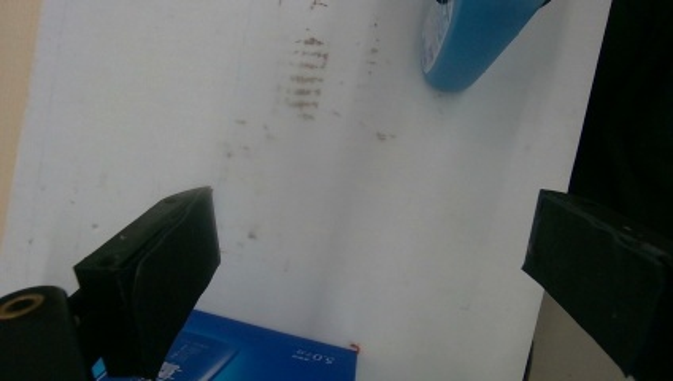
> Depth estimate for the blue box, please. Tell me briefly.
Close to 262 millimetres.
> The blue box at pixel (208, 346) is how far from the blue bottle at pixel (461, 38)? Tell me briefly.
Estimated: 276 millimetres.
